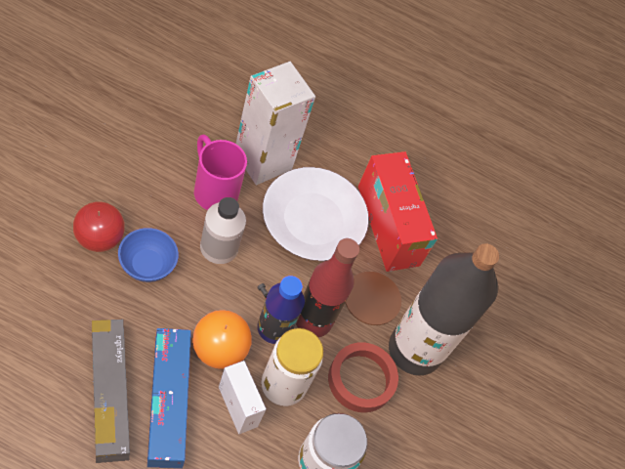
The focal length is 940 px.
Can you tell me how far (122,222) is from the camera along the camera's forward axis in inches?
54.69

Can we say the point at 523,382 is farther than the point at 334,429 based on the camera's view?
Yes

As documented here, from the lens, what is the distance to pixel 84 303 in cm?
136.8

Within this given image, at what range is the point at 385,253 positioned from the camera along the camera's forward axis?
1.488m

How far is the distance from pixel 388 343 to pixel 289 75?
432mm

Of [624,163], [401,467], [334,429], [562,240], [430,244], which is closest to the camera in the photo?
[334,429]

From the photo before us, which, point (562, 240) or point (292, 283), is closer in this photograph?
point (292, 283)

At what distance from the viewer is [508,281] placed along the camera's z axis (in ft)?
5.023

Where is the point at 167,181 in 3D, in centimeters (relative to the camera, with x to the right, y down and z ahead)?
(-23.2, -8.5, 149.7)

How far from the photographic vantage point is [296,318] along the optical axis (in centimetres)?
133.2

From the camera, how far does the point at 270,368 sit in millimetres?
1289

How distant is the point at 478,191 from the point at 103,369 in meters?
0.708

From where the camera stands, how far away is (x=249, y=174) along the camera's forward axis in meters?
1.531

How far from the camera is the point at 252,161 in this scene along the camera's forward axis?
150.0 centimetres

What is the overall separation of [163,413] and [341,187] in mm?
486

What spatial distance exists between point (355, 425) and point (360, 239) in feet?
1.126

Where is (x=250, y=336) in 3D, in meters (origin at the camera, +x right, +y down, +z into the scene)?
(-0.088, 0.146, 1.334)
